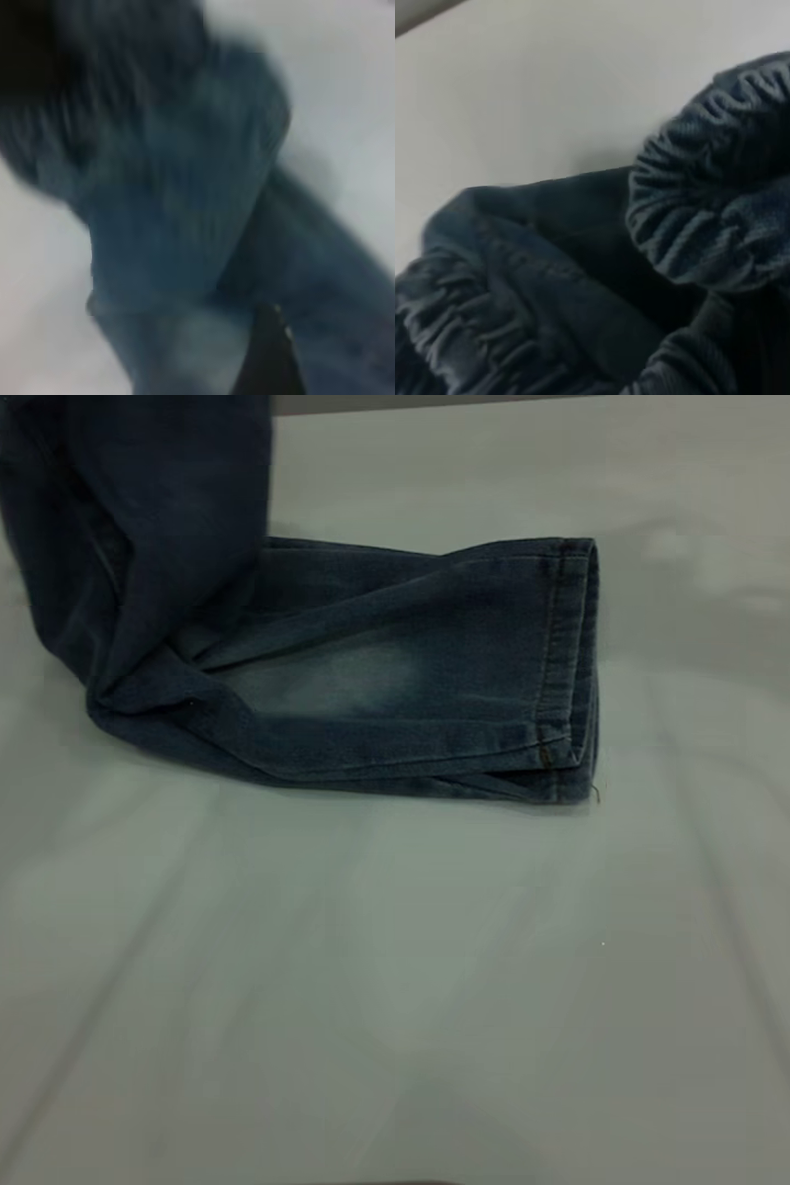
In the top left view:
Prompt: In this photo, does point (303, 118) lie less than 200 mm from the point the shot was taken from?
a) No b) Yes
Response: a)

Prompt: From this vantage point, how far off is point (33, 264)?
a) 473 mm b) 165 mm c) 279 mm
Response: a)

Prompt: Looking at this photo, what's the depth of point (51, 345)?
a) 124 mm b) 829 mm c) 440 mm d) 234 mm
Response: c)

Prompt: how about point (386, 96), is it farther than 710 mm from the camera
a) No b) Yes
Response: a)

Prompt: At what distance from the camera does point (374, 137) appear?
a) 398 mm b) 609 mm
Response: a)

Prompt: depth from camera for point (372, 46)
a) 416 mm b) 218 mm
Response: a)

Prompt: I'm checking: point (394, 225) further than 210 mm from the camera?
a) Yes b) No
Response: a)

